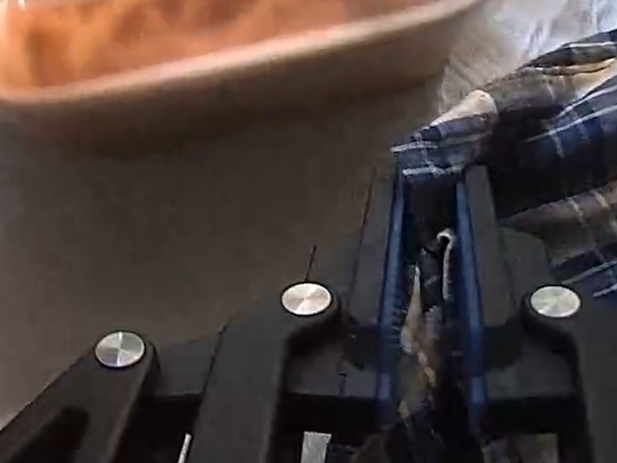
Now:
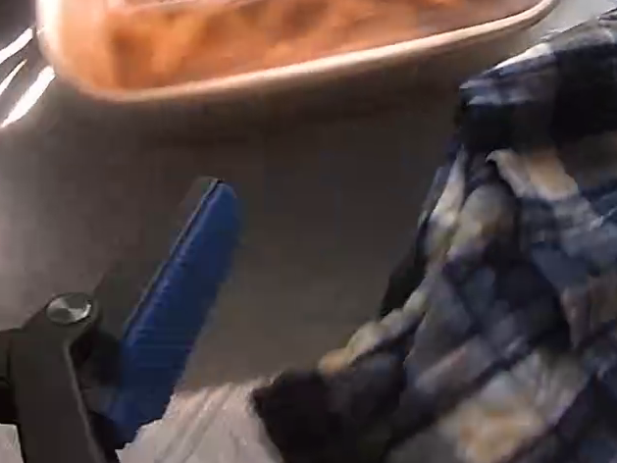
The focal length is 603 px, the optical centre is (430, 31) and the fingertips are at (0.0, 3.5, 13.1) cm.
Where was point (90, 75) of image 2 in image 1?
[1, 73]
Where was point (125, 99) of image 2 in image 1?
[37, 99]
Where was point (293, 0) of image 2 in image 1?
out of view
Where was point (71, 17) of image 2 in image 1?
out of view
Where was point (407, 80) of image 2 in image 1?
[337, 74]
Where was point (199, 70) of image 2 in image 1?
[116, 65]
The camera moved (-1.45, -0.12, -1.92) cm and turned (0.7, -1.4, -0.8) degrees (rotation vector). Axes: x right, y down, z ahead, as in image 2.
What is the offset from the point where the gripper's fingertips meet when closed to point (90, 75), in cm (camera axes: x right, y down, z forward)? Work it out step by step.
Match in image 1: (1, 73)
Lens distortion: too large to triangulate
Depth by eye ≈ 14.3 cm
Right of the camera ≈ -9.1 cm
Down from the camera ≈ 1.2 cm
Offset = (right, down, depth) - fingertips = (-9.1, 1.2, 14.3) - (0.0, 3.5, 13.1) = (-9.1, -2.3, 1.2) cm
Between the fingers? no
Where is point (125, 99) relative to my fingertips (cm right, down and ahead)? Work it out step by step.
Match in image 1: (37, 99)
Lens distortion: too large to triangulate
Depth by eye ≈ 13.9 cm
Right of the camera ≈ -7.8 cm
Down from the camera ≈ 1.7 cm
Offset = (right, down, depth) - fingertips = (-7.8, 1.7, 13.9) - (0.0, 3.5, 13.1) = (-7.8, -1.8, 0.8) cm
Between the fingers? no
